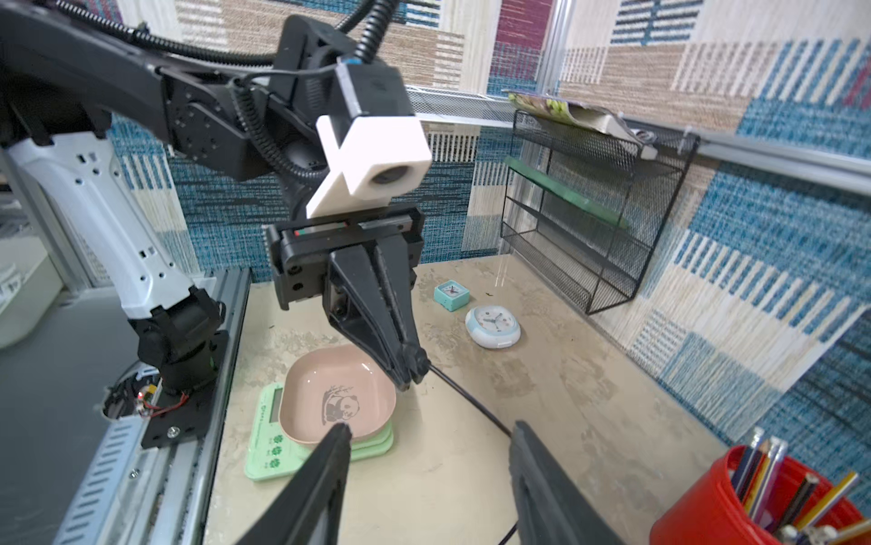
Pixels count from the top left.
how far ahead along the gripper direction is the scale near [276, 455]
Moving straight along its axis, the tool tip reaches the level of the scale near [276, 455] after 0.184 metres.

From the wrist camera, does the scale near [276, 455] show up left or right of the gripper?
Compared with the jaws, the scale near [276, 455] is off to the left.

